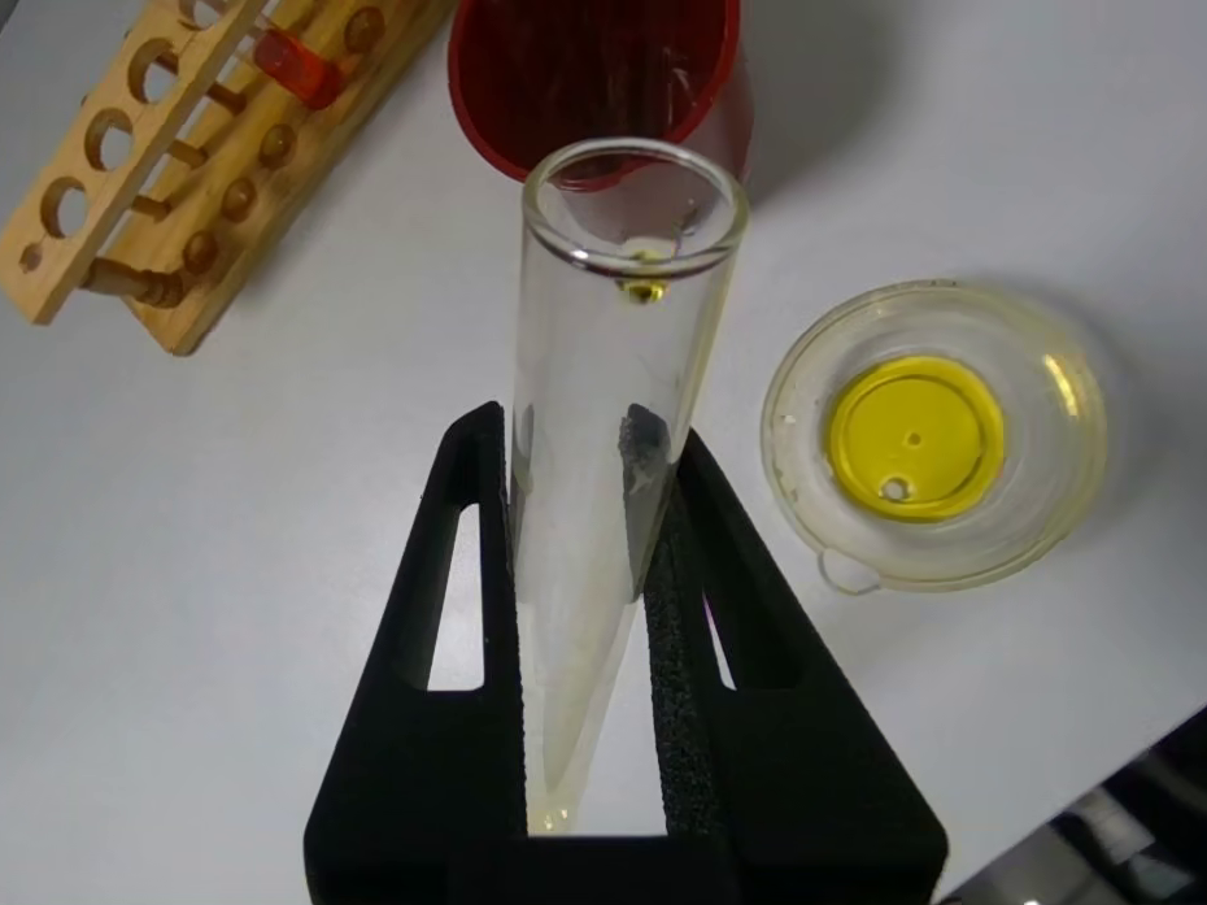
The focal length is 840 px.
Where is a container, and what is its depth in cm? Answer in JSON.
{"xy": [1057, 391], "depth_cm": 25.4}
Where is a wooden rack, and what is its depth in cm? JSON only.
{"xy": [116, 195], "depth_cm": 29.1}
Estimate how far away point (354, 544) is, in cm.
35.2
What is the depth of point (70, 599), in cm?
41.3
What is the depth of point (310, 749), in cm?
35.9
